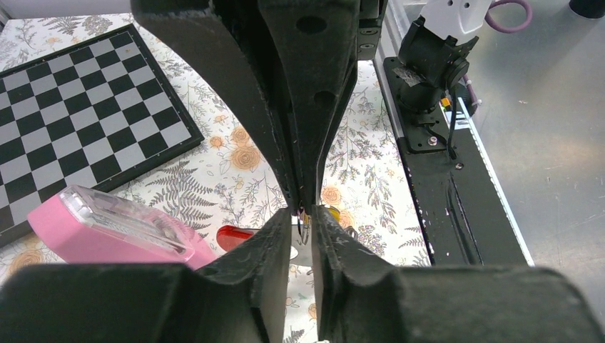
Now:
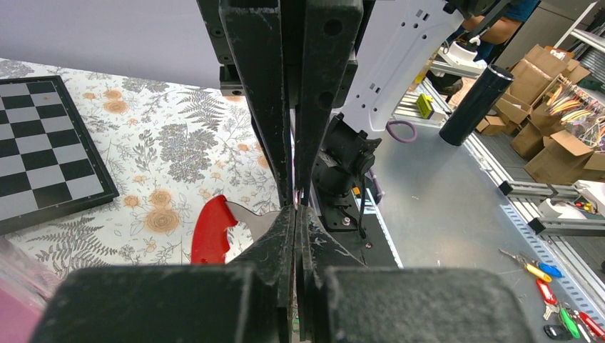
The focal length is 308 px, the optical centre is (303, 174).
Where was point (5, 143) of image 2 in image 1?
[107, 102]
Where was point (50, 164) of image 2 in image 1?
[145, 117]
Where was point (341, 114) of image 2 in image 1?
[421, 18]
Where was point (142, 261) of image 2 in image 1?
[234, 198]
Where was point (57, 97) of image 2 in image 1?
[135, 47]
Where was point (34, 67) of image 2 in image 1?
[112, 18]
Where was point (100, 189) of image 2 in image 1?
[188, 135]
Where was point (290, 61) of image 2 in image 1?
moved
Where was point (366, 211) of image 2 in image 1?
[457, 126]
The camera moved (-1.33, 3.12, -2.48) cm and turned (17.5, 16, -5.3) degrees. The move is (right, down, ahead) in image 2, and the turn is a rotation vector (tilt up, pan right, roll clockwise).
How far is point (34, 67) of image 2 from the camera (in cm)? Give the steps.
Match in image 1: (112, 18)
Lens distortion: small
With the camera's turn undone = (112, 18) rotated by (-17.5, -16, 5.3) degrees = (15, 80)
Disparity in x = 15 - 34 = -19 px
Pixels from centre = 15 - 303 = -288 px
Depth = (focal length * move right - pixels from centre * move ahead) / disparity = (308 * (-1.33) - (-288) * (-2.48)) / (-19) = (-409.64 - 714.24) / (-19) = -1123.88 / (-19) = 59.2 cm
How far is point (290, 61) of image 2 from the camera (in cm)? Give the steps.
Match in image 1: it moved, so can't triangulate
Estimated depth ≈ 12.6 cm
